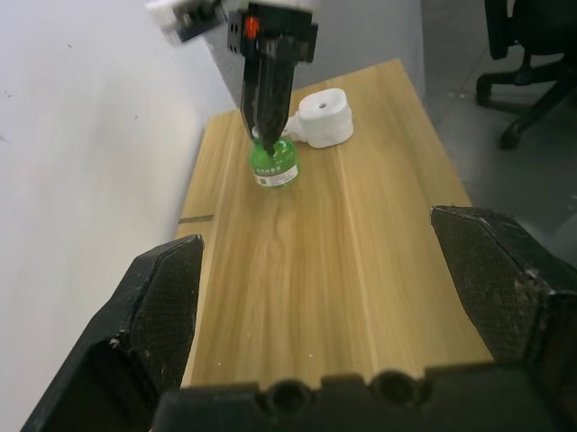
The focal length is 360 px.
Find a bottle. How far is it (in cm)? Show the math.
Location: (275, 165)
Opposite edges: (249, 161), (297, 161)
Size in pixels = 297 − 249 = 48 px
Physical size ≈ 5.0 cm
Depth = focal length × physical size / size in pixels = 360 × 5.0 / 48 = 37.5 cm
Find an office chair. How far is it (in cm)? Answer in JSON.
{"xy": [546, 27], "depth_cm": 92.7}
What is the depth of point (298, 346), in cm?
27.4
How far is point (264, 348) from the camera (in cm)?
28.1
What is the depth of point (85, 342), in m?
0.060
